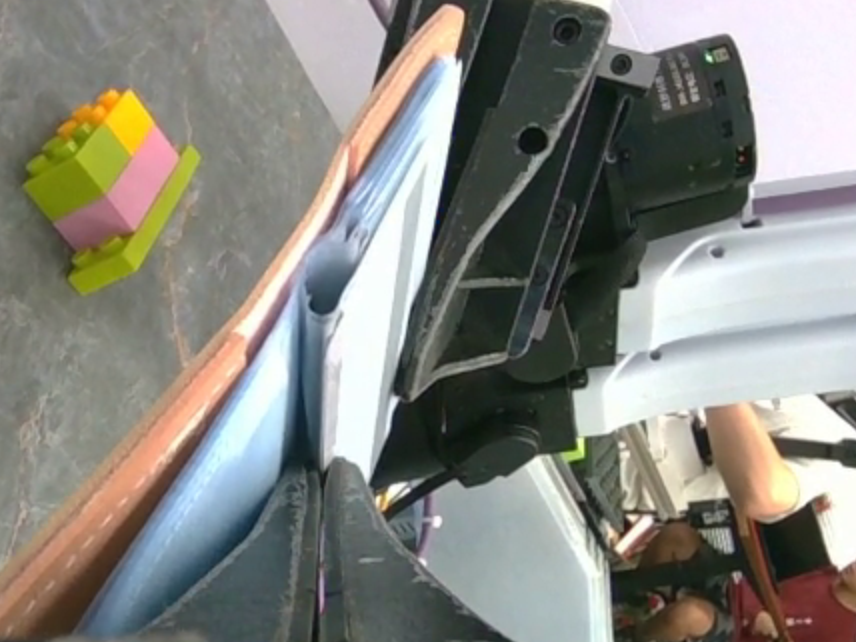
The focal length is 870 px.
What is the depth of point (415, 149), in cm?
15.4
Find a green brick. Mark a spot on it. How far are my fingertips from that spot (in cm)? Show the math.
Where the fingertips would meet: pixel (322, 478), depth ≈ 14.9 cm
Green brick: pixel (75, 169), depth ≈ 34.3 cm
Ahead = object depth - fingertip depth = 34.3 - 14.9 = 19.4 cm
Right of the fingertips ≈ -10.1 cm
Down from the fingertips ≈ -9.9 cm
Total distance = √(ahead² + right² + down²) = √(19.4² + (-10.1)² + (-9.9)²) = 24.0 cm
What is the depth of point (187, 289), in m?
0.436
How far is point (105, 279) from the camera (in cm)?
35.9
